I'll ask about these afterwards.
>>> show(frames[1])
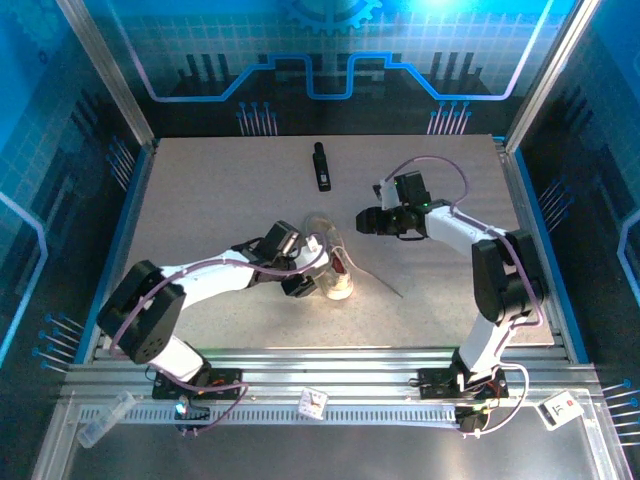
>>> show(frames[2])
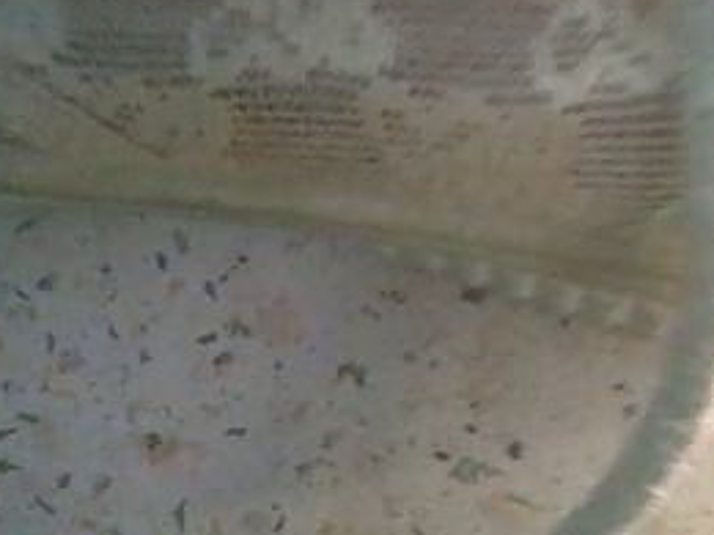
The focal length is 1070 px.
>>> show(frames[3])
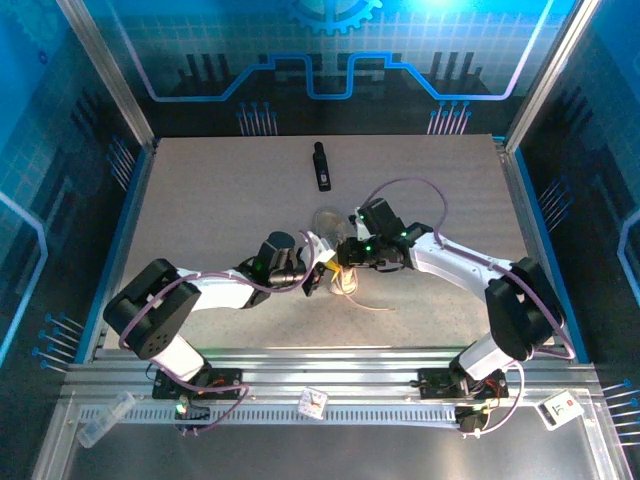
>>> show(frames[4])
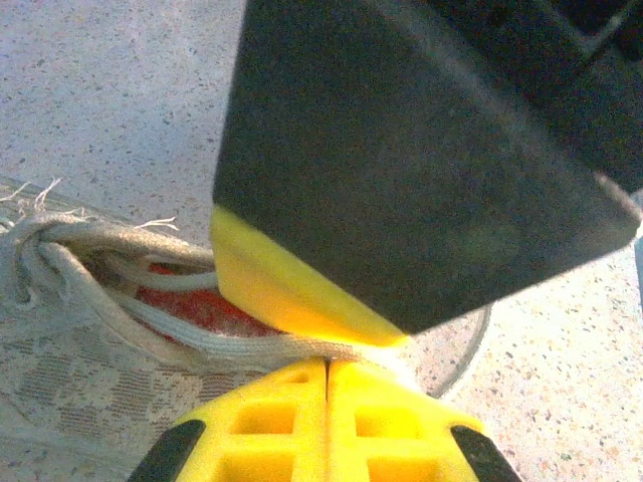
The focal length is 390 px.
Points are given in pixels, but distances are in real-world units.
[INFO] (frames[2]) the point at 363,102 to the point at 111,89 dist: 2 cm
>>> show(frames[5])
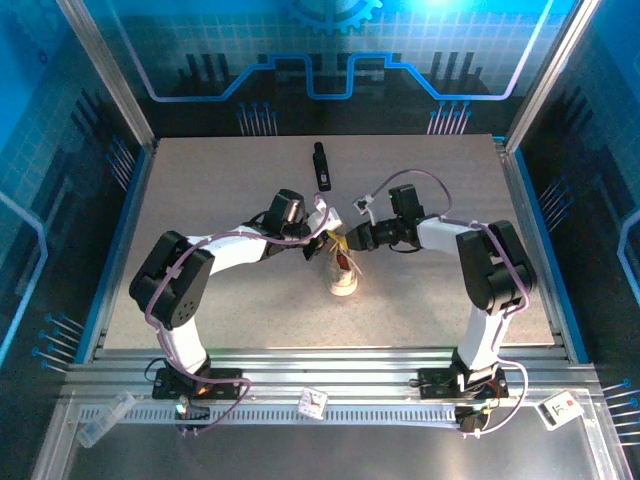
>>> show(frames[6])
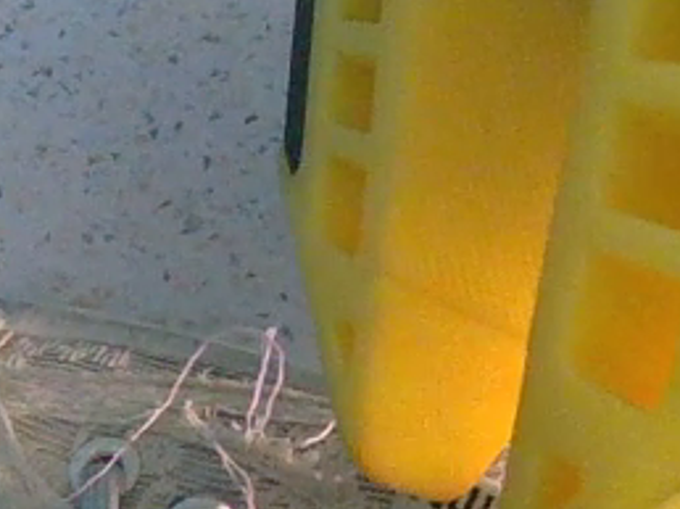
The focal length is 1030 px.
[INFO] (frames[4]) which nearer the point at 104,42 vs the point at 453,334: The point at 453,334
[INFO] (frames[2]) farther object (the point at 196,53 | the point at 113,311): The point at 113,311
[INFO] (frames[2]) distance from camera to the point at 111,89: 8 cm
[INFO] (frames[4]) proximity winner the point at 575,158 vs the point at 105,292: The point at 575,158
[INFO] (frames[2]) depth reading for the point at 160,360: 13 cm
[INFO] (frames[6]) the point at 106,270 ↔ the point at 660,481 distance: 15 cm
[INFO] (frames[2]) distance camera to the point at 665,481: 12 cm
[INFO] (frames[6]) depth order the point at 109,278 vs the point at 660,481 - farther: The point at 109,278
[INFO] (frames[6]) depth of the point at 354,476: 13 cm
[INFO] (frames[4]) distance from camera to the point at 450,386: 19 cm
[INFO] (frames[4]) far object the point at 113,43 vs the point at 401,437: The point at 113,43
